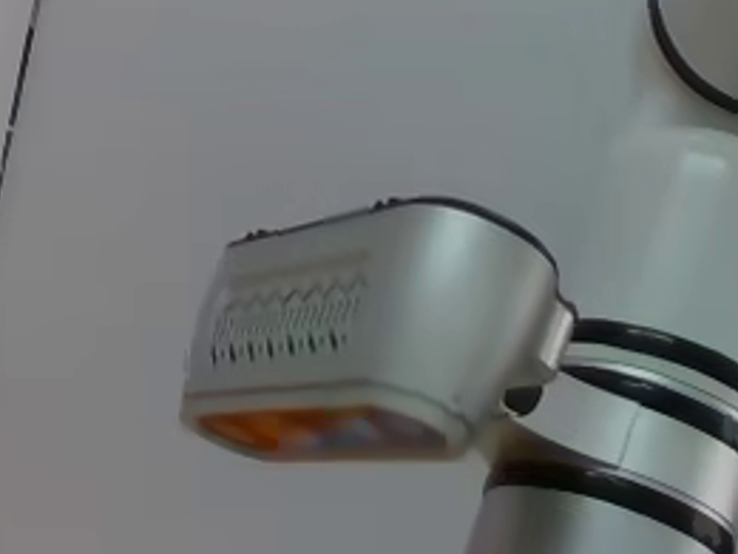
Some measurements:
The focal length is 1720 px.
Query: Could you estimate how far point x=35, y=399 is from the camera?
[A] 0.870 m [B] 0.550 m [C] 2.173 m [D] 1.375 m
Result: A
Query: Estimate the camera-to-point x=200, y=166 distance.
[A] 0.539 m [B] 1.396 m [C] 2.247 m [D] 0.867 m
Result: D
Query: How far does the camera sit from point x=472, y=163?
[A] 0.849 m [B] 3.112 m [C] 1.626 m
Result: A
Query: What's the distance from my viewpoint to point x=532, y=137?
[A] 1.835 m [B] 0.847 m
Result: B
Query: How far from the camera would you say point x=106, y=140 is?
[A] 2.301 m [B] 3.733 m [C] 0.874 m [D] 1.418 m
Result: C
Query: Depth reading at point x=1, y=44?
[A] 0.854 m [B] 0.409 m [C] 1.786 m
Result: A
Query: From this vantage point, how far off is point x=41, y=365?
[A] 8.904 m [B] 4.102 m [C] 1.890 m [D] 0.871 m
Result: D
